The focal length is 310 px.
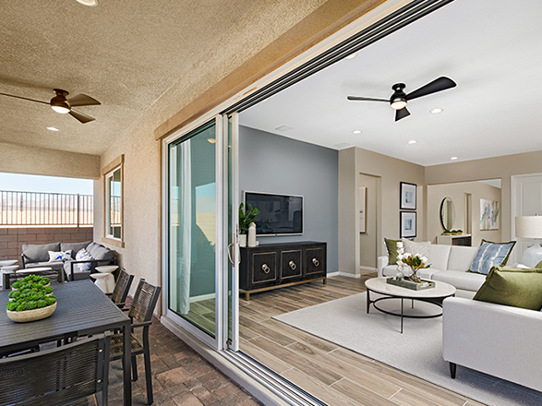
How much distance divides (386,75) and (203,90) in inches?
73.1

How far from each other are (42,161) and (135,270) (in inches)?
141

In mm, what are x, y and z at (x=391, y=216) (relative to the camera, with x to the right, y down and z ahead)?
(2677, 299, 6965)

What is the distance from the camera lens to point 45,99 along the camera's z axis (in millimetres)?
3711

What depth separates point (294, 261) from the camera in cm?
501

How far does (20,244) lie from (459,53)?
8.41 metres

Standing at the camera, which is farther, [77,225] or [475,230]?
[475,230]

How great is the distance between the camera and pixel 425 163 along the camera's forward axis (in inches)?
310

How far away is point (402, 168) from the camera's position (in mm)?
7381

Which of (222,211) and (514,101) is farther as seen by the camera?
(514,101)

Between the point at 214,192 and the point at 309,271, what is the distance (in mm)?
3067

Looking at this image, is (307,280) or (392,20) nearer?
(392,20)

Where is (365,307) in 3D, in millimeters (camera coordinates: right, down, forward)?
(1223, 1361, 4057)

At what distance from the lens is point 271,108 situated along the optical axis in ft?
13.7

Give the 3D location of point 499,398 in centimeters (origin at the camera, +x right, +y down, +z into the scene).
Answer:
(148, 127, 203)

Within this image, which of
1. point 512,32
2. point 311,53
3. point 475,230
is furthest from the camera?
point 475,230

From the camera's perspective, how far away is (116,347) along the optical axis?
201 centimetres

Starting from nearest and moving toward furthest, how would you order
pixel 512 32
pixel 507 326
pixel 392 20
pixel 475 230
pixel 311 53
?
pixel 392 20, pixel 311 53, pixel 507 326, pixel 512 32, pixel 475 230

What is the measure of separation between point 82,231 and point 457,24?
8278 mm

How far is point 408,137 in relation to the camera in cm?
545

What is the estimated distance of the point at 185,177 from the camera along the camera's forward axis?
3.21 meters

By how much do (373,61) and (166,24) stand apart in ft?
5.99

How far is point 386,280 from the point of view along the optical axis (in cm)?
387
